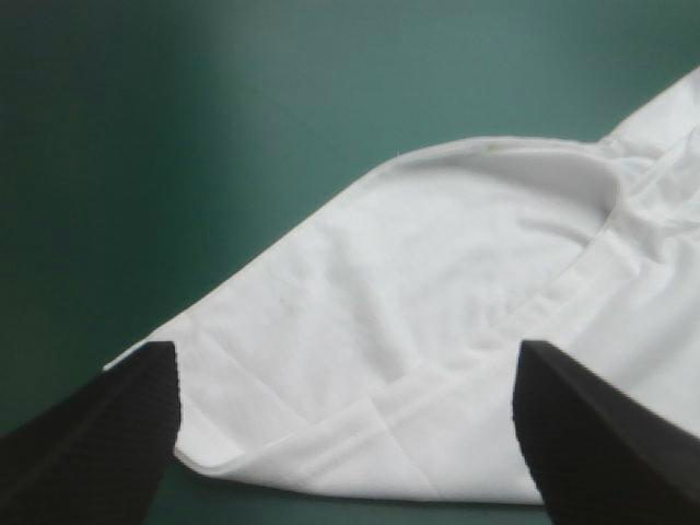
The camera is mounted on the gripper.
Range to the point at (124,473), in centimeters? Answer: It's 9.4 centimeters away.
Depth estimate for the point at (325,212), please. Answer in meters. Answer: Around 0.366 meters.
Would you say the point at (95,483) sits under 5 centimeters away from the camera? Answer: No.
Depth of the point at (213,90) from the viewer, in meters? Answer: Depth: 0.461 meters.
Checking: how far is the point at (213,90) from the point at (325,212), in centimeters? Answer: It's about 17.4 centimeters.
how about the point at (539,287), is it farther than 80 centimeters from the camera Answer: No.
